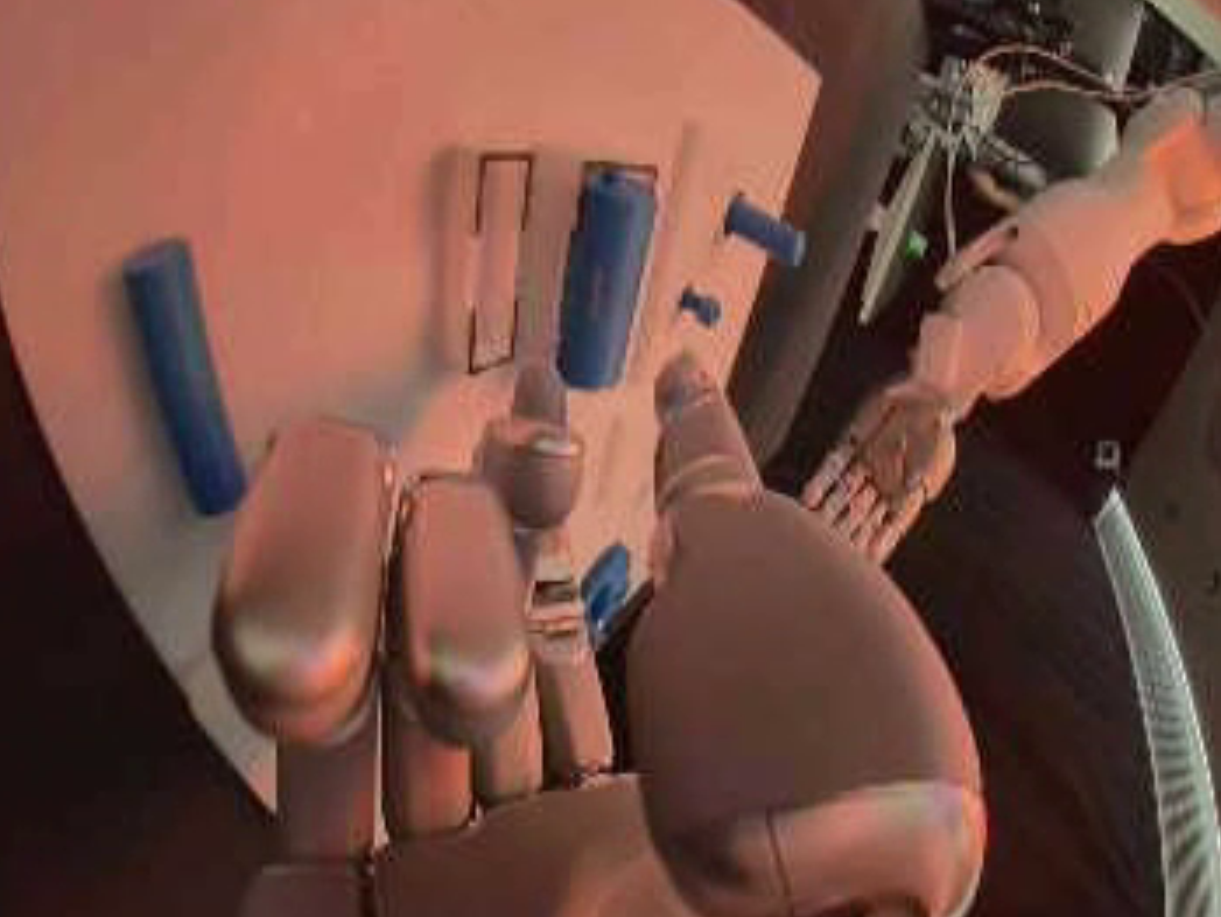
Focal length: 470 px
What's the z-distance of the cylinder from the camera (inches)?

The camera is 5.9 inches from the cylinder.

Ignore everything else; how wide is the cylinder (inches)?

Approximately 1.0 inches.

